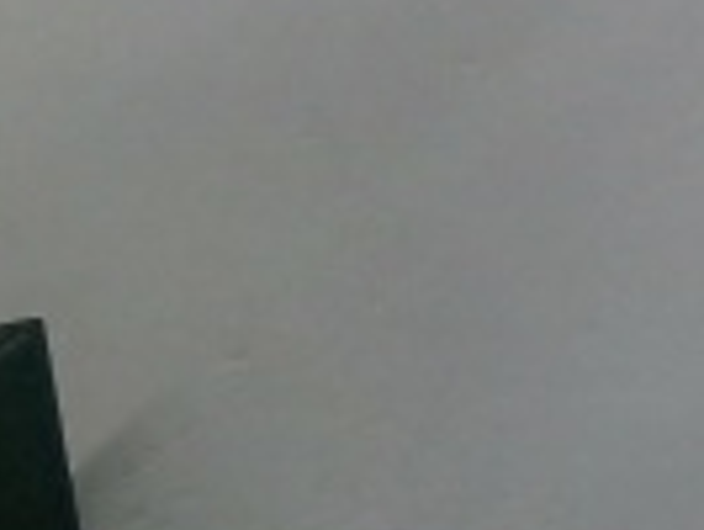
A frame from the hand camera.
(1) What's the z-distance of the spot at (134, 304) from the camera? Answer in inches. Tell me briefly.
Solution: Maybe 4.4 inches.
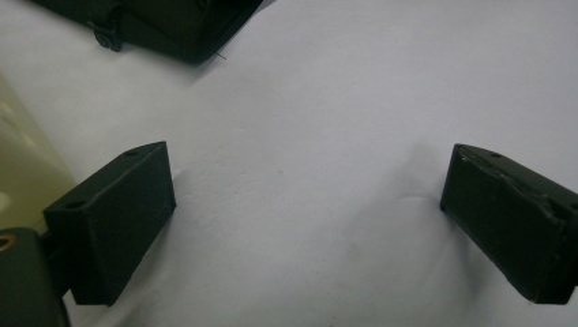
(2) What's the z-distance of the spot at (550, 173) from the camera? Answer in inches. Tell me briefly.
Solution: Maybe 4.2 inches.
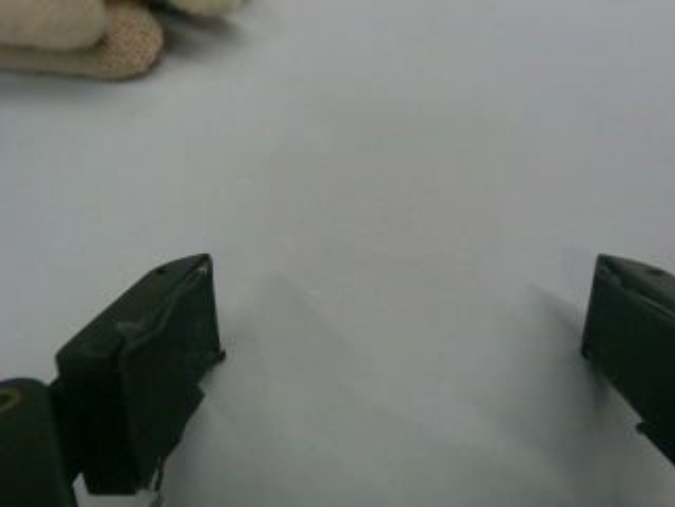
(3) What's the z-distance of the spot at (579, 58) from the camera? Answer in inches. Tell me briefly.
Solution: Maybe 6.3 inches.
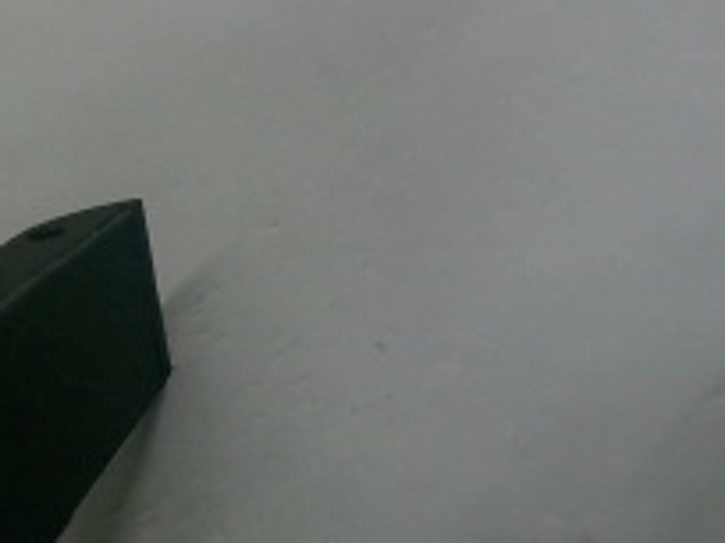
(4) What's the z-distance of the spot at (684, 374) from the camera? Answer in inches. Tell me briefly.
Solution: Maybe 3.6 inches.
